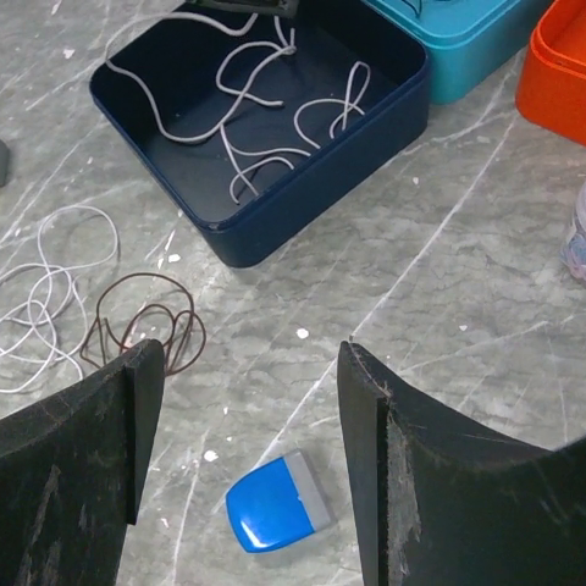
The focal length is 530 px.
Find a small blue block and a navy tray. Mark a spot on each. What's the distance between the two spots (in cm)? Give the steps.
Small blue block: pixel (280, 513), depth ~ 28.2 cm
Navy tray: pixel (175, 55), depth ~ 42.2 cm
Gap across the image ~ 31.7 cm
Depth gap = 42.2 - 28.2 = 14.0 cm
Distance = sqrt(gap across the image**2 + depth gap**2) = sqrt(31.7**2 + 14.0**2) = 34.7 cm
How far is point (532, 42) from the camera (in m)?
0.32
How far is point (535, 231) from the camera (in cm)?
32.9
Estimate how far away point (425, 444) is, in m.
0.07
